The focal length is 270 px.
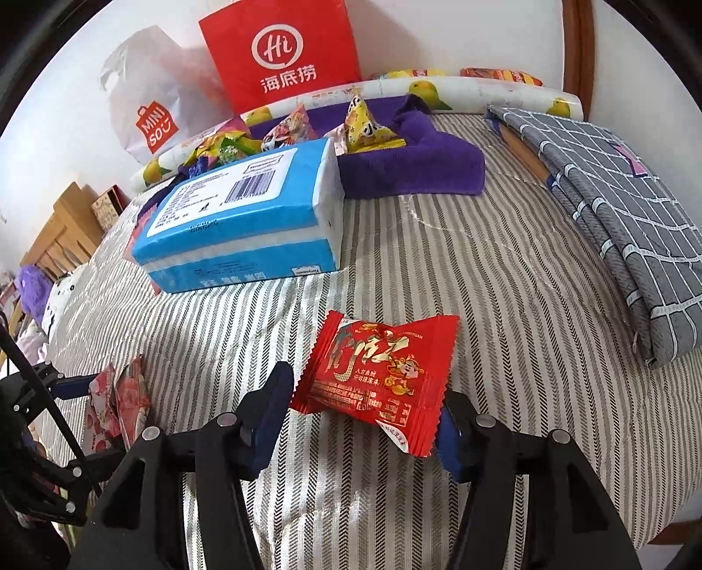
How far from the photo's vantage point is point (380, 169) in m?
0.196

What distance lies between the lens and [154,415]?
131mm

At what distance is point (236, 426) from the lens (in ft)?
0.232

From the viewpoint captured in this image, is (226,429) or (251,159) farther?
(251,159)

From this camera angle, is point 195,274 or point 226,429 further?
point 195,274

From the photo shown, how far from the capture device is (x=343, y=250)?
18.2 centimetres

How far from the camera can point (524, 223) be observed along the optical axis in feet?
0.556

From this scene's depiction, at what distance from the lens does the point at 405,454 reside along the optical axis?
104 millimetres

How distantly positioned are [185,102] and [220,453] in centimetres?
52.7

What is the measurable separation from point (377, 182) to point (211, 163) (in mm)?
184

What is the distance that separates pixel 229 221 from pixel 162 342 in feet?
0.361

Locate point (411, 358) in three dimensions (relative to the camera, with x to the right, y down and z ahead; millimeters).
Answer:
(20, 22, 97)

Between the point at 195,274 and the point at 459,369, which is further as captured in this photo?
the point at 195,274

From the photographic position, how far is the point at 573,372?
10.4 cm

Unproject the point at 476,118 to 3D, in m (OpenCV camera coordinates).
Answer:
(0.181, -0.272, 0.311)

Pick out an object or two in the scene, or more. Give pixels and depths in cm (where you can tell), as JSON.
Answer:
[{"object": "purple cloth", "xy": [417, 166], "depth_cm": 19.1}, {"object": "red snack packet", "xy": [381, 372], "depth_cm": 9.8}, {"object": "white shopping bag", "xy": [149, 109]}, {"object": "red paper bag", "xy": [281, 52]}, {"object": "blue tissue pack", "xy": [245, 219], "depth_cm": 13.5}]

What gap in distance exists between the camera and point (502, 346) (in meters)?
0.123

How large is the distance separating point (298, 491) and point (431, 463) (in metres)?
0.062
